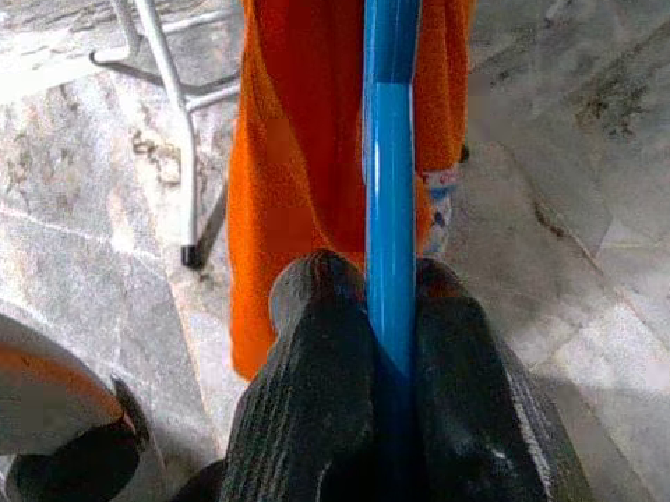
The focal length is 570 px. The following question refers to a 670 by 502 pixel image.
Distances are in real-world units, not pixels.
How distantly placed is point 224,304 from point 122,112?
1.649ft

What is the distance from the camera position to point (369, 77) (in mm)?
91

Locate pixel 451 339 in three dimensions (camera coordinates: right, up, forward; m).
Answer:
(0.014, -0.011, 0.070)

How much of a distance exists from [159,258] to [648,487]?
0.76 metres

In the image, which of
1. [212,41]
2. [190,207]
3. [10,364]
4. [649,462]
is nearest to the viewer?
[10,364]

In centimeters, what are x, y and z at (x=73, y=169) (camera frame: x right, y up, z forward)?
(-47.7, 14.8, 103.1)

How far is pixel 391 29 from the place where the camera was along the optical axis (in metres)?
0.09

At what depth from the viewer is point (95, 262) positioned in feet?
2.98

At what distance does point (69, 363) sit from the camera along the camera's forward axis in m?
0.33

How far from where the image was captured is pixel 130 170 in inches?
40.19

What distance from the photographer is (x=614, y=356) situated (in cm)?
78.1

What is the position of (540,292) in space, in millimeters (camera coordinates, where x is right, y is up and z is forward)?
(304, -62, 837)

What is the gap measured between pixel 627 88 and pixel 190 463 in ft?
3.22

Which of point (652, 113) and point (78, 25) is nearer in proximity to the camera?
point (652, 113)

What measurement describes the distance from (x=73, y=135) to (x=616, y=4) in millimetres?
1127

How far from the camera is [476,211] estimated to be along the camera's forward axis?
0.92m

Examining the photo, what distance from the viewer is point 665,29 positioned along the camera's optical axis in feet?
3.74

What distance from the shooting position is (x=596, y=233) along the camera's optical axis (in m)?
0.89

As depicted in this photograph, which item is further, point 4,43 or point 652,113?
point 4,43

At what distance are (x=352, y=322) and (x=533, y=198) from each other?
0.92 m

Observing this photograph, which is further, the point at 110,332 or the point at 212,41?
the point at 212,41

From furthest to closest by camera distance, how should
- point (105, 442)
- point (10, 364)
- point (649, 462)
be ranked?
point (649, 462), point (105, 442), point (10, 364)

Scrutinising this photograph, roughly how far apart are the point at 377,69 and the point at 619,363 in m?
0.81
